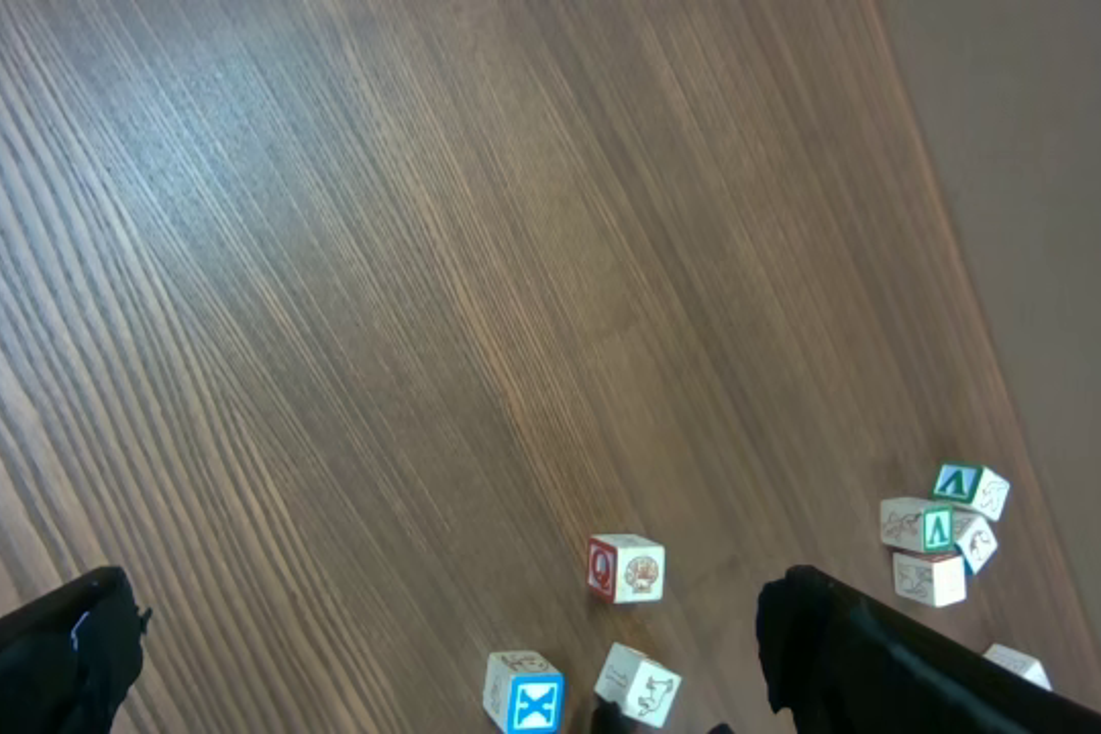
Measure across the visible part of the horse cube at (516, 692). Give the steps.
True size: about 4.2 cm
Endpoints: (484, 692), (565, 692)
Apparent size = 565 - 484 = 81 px
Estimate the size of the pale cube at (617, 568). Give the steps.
True size: about 4.0 cm
Endpoints: (588, 568), (663, 568)
Apparent size = 663 - 588 = 75 px
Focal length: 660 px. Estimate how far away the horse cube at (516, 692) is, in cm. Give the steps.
Depth = focal length * true size / apparent size = 660 * 4.2 / 81 = 34.2 cm
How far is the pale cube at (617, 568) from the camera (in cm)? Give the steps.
Depth = focal length * true size / apparent size = 660 * 4.0 / 75 = 35.2 cm
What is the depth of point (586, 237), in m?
0.378
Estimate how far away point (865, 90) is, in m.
0.458
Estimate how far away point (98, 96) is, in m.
0.293
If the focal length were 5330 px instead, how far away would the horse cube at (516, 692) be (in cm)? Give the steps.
Depth = focal length * true size / apparent size = 5330 * 4.2 / 81 = 276.4 cm
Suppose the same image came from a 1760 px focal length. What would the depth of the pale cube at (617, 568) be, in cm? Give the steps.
Depth = focal length * true size / apparent size = 1760 * 4.0 / 75 = 93.9 cm
